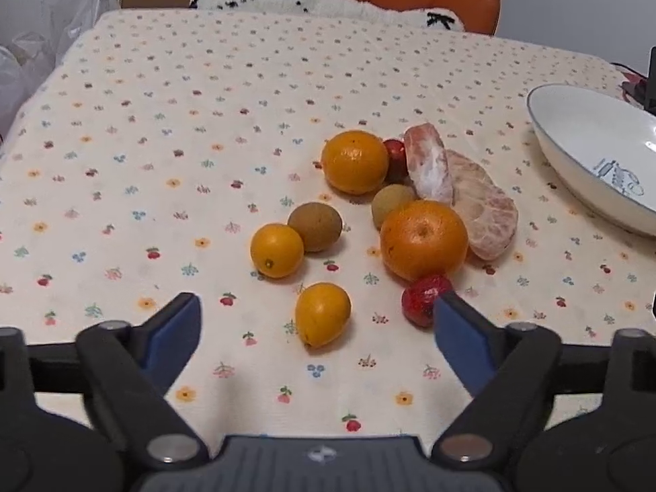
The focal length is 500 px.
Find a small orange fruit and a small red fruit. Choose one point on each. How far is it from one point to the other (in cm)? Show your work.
Small orange fruit: pixel (275, 244), depth ≈ 23.1 cm
Small red fruit: pixel (420, 296), depth ≈ 22.1 cm
Offset across the image ≈ 7.0 cm
Depth offset = 23.1 − 22.1 = 1.0 cm
Straight-line distance = √(offset across the image² + depth offset²) = √(7.0² + 1.0²) = 7.1 cm
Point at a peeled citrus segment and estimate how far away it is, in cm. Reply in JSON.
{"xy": [487, 211], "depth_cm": 27.7}
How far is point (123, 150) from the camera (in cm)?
30.4
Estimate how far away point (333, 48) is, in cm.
50.3
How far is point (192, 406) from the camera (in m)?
0.18
